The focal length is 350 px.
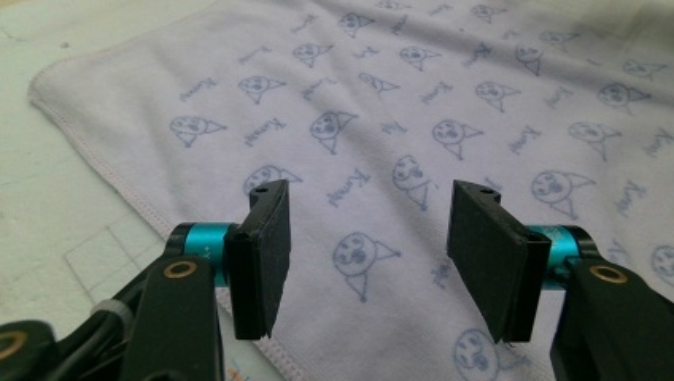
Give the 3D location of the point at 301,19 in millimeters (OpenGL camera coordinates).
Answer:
(-30, 140, -282)

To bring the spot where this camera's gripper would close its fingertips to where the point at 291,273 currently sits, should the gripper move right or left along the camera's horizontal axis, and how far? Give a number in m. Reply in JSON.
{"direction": "left", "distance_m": 0.029}

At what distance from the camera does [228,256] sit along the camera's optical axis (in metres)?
0.072

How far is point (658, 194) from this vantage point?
0.182 meters

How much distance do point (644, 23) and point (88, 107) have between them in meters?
0.444

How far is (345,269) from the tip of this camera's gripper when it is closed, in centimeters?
4.6

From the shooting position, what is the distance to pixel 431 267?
152 mm

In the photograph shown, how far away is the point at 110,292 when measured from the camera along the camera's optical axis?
141mm

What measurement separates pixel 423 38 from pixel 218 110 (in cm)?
16.9

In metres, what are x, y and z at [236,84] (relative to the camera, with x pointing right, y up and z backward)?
(-0.066, 0.070, -0.226)

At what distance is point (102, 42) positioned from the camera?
0.835 ft

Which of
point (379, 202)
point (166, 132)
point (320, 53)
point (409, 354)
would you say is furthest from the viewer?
point (320, 53)

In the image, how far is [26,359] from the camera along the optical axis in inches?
1.95

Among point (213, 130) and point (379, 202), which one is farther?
point (213, 130)

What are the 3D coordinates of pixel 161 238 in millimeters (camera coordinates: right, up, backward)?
(-80, -22, -157)

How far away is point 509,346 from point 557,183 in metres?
0.098

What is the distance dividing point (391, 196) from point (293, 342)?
3.27 inches

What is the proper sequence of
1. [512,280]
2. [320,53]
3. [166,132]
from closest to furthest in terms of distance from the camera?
[512,280], [166,132], [320,53]

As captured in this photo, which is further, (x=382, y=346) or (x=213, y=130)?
(x=213, y=130)

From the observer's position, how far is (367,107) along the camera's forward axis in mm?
216

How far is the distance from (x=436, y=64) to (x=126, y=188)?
0.214 metres

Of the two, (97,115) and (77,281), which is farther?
(97,115)

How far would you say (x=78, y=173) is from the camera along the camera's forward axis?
0.585 feet

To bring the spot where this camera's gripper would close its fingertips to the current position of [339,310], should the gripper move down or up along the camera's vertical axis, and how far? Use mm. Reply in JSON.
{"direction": "down", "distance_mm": 41}

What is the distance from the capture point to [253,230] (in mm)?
75

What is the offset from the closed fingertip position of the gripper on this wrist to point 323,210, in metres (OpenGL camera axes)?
(-0.016, -0.002, -0.055)

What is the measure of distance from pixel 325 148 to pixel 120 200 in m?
0.107
